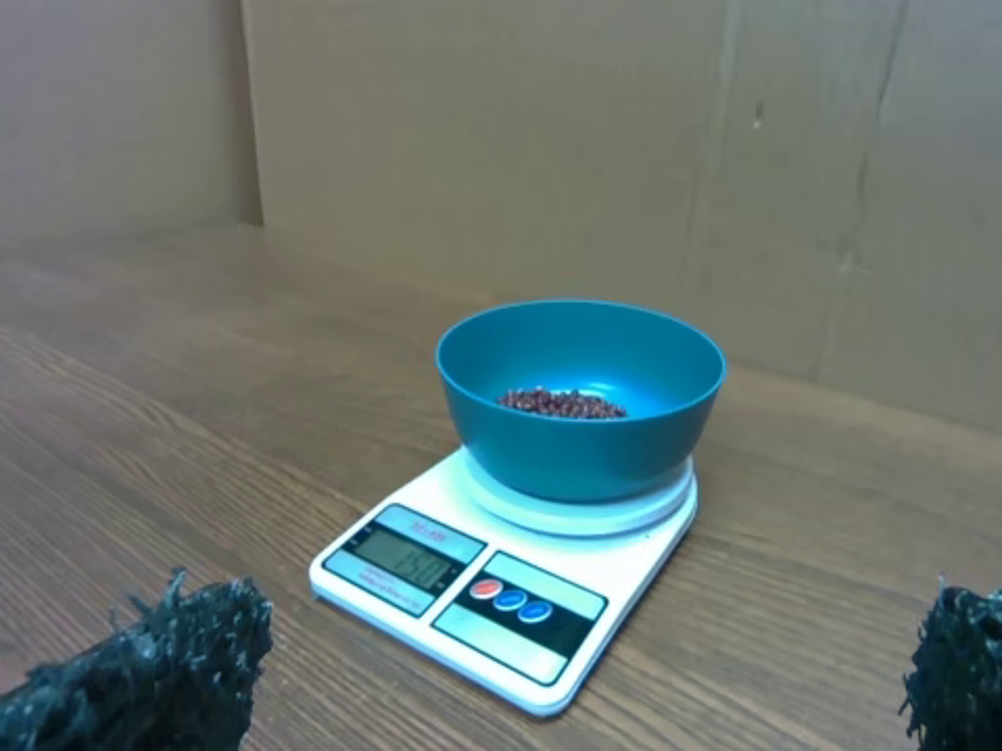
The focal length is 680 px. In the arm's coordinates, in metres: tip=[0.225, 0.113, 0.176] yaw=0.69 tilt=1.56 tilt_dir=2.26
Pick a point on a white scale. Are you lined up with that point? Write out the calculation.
White scale: at (495, 574)
Where the gripper would land, going straight down: below the picture
Gap right in the picture ≈ -0.041 m
Gap up in the picture ≈ 0.194 m
Picture right, in the arm's axes = (cos(yaw), sin(yaw)) = (cos(0.69), sin(0.69)) = (0.771, 0.637)
Picture up, in the arm's axes = (-sin(yaw), cos(yaw)) = (-0.637, 0.771)
Move = gap right · picture right + gap up · picture up = -0.041 · (0.771, 0.637) + 0.194 · (-0.637, 0.771) = (-0.155, 0.123) m
Target = tip + move = (0.225, 0.113) + (-0.155, 0.123) = (0.070, 0.236) m
Length of the move = √((-0.155)² + 0.123²) = 0.198 m
Lined up (within 0.02 m)? 0.198 ≥ 0.02, so no
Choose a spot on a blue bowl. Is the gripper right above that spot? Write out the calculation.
Blue bowl: at (612, 351)
Where the gripper would land, going straight down: below the picture
Gap right in the picture ≈ 0.015 m
Gap up in the picture ≈ 0.364 m
Picture right, in the arm's axes = (cos(yaw), sin(yaw)) = (cos(0.69), sin(0.69)) = (0.771, 0.637)
Picture up, in the arm's axes = (-sin(yaw), cos(yaw)) = (-0.637, 0.771)
Move = gap right · picture right + gap up · picture up = 0.015 · (0.771, 0.637) + 0.364 · (-0.637, 0.771) = (-0.220, 0.290) m
Target = tip + move = (0.225, 0.113) + (-0.220, 0.290) = (0.005, 0.403) m
Length of the move = √((-0.220)² + 0.290²) = 0.364 m
Lined up (within 0.02 m)? 0.364 ≥ 0.02, so no
